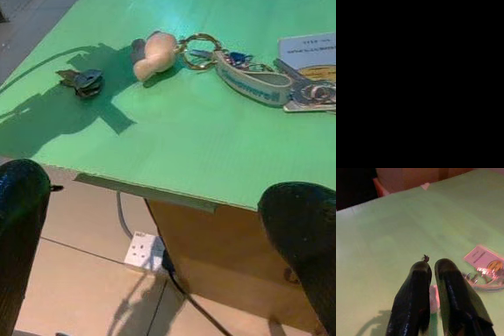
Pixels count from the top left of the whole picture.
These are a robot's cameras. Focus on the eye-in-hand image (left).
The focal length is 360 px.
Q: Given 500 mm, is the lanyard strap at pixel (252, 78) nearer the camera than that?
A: Yes
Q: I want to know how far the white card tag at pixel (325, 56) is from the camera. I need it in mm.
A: 251 mm
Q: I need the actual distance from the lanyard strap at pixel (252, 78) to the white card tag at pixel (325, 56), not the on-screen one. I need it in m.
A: 0.063 m
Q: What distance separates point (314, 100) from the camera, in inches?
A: 8.9 in
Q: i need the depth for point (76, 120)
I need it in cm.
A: 26.5 cm
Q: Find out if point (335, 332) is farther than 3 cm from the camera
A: Yes
